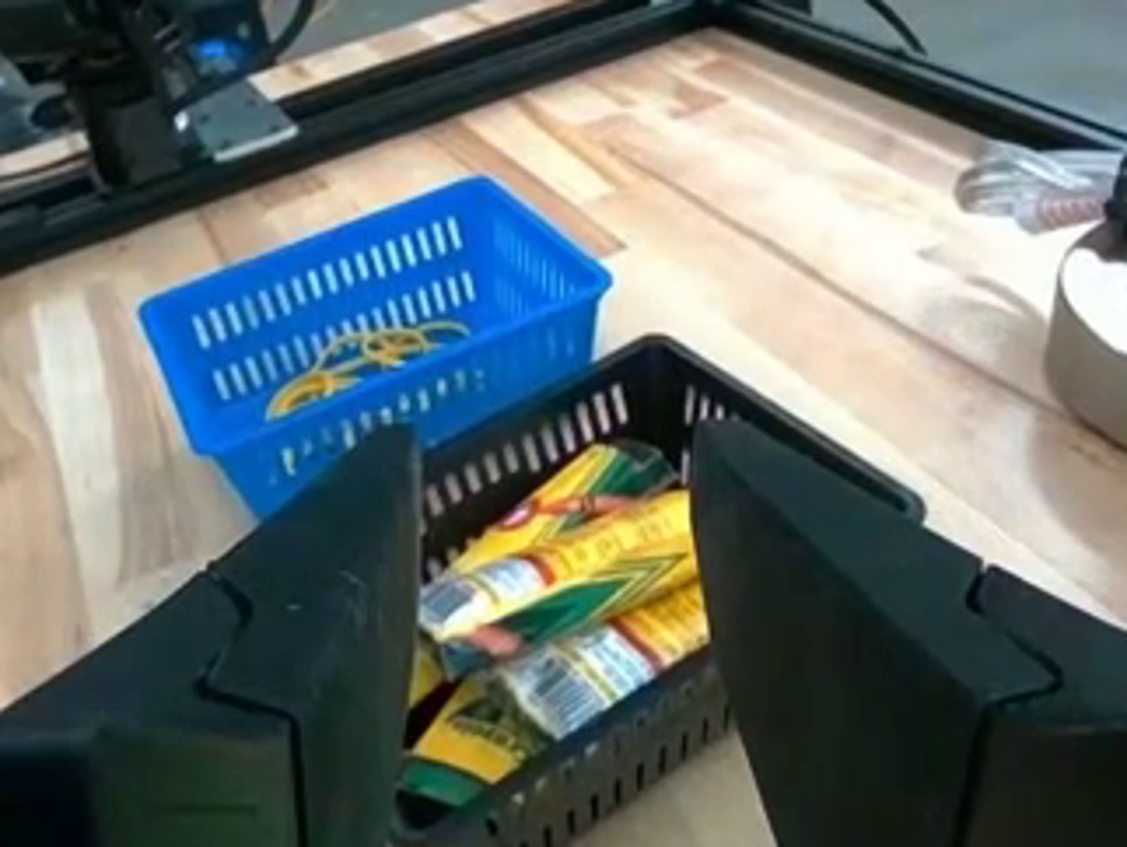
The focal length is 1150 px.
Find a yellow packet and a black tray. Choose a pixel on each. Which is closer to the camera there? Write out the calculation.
Yellow packet: pixel (470, 750), depth ≈ 29.1 cm
Black tray: pixel (652, 393), depth ≈ 36.7 cm
Comparison: 29.1 < 36.7
Closer: yellow packet
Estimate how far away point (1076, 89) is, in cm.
227.8
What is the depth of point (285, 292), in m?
0.46
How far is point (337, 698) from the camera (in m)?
0.07
